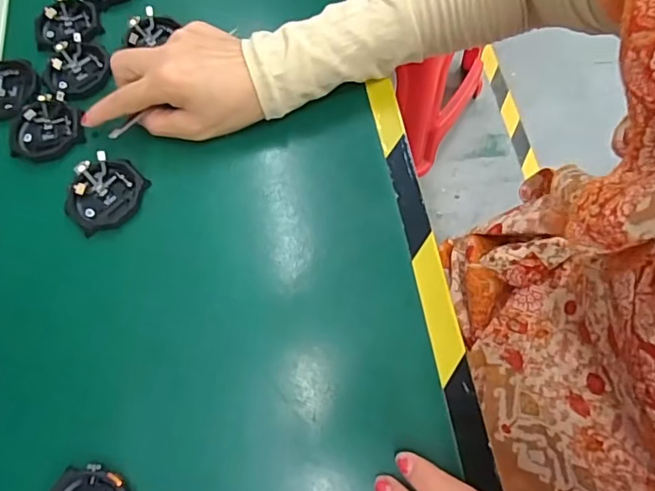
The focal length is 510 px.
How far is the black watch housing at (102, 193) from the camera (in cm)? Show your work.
Edge pixels: (73, 221), (131, 163)
Real span ≈ 5.6 cm
Span in pixels = sqrt((131 - 73)^2 + (221 - 163)^2) = 82 px
Distance from the camera = focal length * real span / span in pixels = 510 * 5.6 / 82 = 34.8 cm
